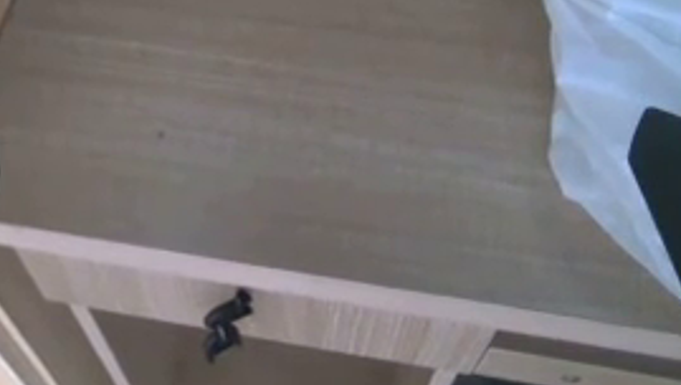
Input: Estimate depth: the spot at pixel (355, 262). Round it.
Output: Maybe 43 centimetres.
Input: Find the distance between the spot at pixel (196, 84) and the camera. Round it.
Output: 48 centimetres.
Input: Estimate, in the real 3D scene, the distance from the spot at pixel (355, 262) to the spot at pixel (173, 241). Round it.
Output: It comes to 9 centimetres.
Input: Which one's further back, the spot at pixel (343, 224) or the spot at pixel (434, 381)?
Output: Farther: the spot at pixel (434, 381)
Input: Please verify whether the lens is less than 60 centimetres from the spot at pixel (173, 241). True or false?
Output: True.
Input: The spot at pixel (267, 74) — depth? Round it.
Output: About 49 centimetres.
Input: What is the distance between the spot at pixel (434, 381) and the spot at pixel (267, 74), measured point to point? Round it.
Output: Straight line: 29 centimetres.
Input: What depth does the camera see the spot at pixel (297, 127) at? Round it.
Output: 47 centimetres from the camera.
